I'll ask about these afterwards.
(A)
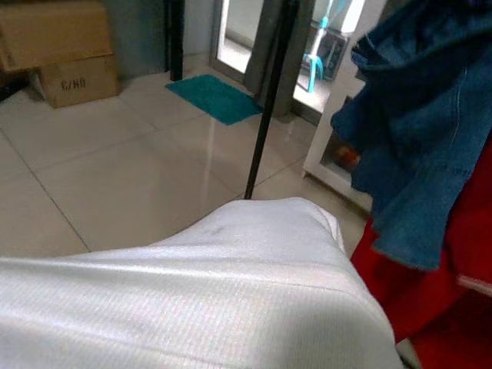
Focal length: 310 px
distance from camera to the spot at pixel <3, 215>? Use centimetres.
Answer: 101.5 cm, roughly.
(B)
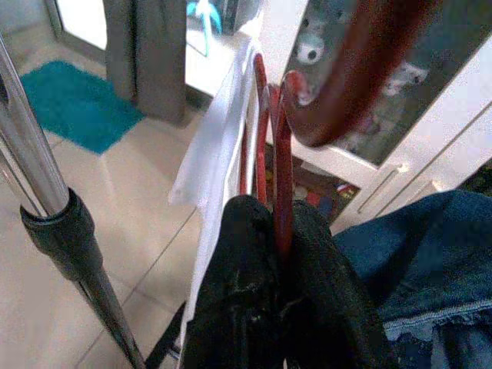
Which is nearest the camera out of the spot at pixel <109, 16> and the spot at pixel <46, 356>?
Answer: The spot at pixel <46, 356>, it seems.
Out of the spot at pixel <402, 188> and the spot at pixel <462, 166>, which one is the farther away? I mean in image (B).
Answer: The spot at pixel <402, 188>, I'd say.
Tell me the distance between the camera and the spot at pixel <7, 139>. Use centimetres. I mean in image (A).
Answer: Estimated at 128.7 cm.
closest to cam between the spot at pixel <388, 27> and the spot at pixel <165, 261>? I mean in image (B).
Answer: It looks like the spot at pixel <388, 27> is nearer.
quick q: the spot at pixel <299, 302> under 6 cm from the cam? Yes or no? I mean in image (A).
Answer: No
